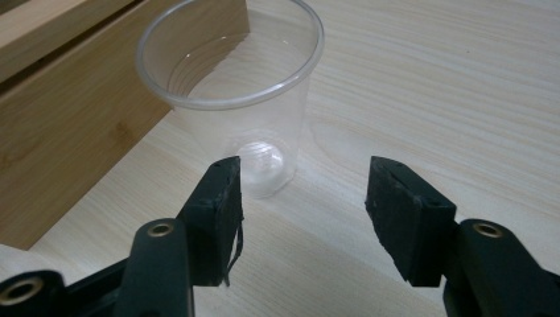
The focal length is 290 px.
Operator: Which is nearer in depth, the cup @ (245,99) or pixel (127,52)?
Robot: Between the cup @ (245,99) and pixel (127,52), the lens is nearest to the cup @ (245,99).
